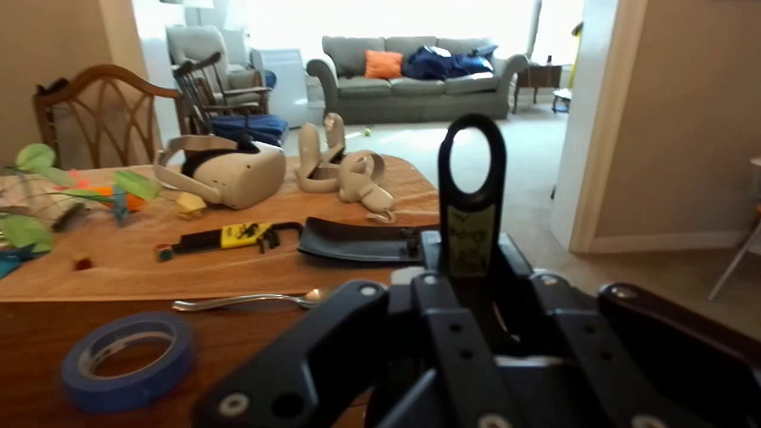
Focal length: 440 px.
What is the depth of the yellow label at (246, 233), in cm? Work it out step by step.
Actual size ≈ 6.3 cm
Edge pixels: (220, 237), (266, 231)
Size in the image = √((266 − 220)² + (237 − 231)²) = 46 px
Distance = focal length × actual size / size in the image = 440 × 6.3 / 46 = 60.3 cm
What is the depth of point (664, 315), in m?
0.110
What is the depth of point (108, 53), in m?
1.478
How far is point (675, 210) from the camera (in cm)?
208.9
